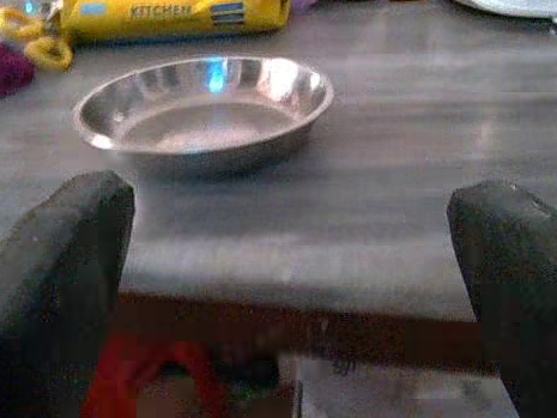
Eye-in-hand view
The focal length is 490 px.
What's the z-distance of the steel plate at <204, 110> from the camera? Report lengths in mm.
340

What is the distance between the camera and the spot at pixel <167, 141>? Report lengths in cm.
31

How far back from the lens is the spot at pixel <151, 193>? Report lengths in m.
0.26

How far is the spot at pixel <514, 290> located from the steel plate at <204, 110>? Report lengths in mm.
286

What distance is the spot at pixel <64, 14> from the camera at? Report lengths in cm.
50

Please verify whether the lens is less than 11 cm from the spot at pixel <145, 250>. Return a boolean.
false

